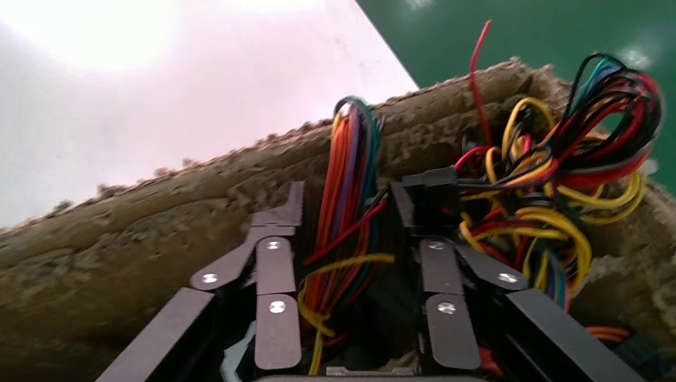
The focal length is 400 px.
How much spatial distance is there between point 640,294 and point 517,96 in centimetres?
10.2

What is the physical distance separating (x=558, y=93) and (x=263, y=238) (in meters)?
0.15

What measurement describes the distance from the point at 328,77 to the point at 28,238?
443 millimetres

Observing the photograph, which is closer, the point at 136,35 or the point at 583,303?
the point at 583,303

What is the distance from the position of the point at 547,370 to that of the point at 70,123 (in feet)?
1.86

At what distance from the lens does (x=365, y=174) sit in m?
0.15

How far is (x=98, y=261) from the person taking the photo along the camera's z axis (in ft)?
0.52

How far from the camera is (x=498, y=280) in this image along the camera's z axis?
106 mm

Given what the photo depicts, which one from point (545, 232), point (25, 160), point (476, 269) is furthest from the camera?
point (25, 160)

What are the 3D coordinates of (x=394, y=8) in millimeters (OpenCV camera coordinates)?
(88, -283, 615)

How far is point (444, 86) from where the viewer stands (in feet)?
0.60

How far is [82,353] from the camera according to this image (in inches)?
8.06

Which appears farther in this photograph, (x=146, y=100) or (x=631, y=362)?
(x=146, y=100)

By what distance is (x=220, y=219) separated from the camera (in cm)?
17.3

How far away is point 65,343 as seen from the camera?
7.43 inches

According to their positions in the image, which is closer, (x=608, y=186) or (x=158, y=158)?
(x=608, y=186)

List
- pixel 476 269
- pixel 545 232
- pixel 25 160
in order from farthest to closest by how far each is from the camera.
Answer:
1. pixel 25 160
2. pixel 545 232
3. pixel 476 269

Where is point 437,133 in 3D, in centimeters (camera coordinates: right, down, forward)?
(4.8, -2.8, 19.2)

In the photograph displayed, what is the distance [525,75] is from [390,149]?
0.08 metres

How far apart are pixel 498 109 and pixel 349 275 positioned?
108mm

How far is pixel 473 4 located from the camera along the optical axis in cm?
61.9

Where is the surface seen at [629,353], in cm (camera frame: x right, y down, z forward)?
(12.7, 7.1, 17.8)

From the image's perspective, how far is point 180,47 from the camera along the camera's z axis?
1.815 feet
